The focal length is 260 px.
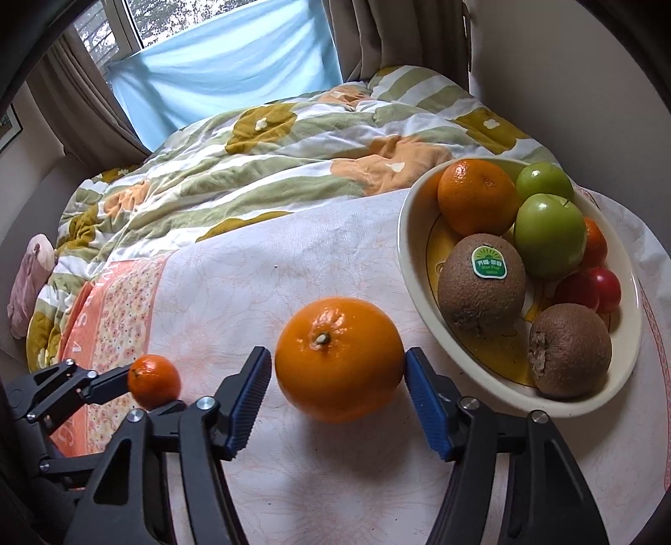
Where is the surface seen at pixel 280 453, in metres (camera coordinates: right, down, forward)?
(-0.031, 0.093, 0.120)

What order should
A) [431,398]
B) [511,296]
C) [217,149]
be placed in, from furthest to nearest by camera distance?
[217,149]
[511,296]
[431,398]

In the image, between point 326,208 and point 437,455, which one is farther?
point 326,208

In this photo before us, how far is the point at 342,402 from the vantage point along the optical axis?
92 mm

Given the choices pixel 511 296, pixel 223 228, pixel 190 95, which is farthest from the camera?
pixel 190 95

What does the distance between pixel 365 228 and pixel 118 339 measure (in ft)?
0.832

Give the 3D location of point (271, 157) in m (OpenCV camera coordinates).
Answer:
(-0.166, -0.332, 0.588)

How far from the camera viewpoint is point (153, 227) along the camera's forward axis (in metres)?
0.583

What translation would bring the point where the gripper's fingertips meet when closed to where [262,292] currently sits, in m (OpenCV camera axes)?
(-0.053, -0.032, 0.048)

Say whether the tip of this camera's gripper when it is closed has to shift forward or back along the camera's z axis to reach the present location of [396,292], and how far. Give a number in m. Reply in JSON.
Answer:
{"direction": "forward", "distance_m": 0.030}

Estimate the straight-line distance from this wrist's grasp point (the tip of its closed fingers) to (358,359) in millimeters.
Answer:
39

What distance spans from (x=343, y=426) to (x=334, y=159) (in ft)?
1.852

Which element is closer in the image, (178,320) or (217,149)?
(178,320)

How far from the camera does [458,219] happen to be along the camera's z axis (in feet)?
0.476

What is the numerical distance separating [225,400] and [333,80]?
4.535 feet

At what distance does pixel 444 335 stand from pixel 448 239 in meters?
0.085

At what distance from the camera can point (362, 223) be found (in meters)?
0.195

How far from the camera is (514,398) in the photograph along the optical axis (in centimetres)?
8.3

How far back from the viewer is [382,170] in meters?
0.498

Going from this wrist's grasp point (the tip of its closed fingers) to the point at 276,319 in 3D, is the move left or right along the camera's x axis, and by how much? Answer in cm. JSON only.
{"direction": "left", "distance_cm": 4.0}

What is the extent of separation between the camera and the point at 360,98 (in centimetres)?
75.6

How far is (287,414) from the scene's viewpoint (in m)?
0.132

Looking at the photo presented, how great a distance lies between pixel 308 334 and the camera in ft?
0.336

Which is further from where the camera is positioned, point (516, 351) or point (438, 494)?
point (516, 351)

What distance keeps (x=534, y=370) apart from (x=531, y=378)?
19 mm

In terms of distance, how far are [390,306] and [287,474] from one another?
4.62 inches

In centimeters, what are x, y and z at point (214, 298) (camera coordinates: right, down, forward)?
(-9.4, 0.9, 18.3)
